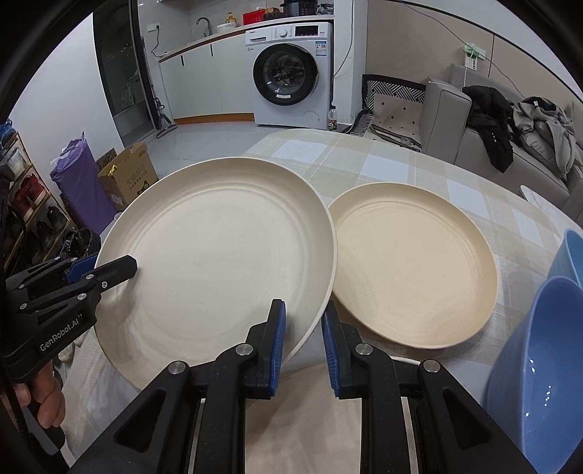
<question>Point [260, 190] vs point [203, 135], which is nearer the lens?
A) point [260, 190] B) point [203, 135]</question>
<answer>A)</answer>
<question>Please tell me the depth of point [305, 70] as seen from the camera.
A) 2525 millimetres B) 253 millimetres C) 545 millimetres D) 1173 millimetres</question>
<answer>D)</answer>
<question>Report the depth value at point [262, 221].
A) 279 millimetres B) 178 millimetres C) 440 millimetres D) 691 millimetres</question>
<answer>B)</answer>
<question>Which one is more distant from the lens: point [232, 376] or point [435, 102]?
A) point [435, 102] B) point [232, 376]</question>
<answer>A)</answer>
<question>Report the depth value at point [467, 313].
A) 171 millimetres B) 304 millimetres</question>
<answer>A)</answer>
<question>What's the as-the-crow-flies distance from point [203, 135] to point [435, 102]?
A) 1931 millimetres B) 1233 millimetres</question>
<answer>A)</answer>
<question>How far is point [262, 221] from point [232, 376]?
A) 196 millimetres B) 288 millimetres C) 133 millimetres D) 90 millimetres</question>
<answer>C)</answer>
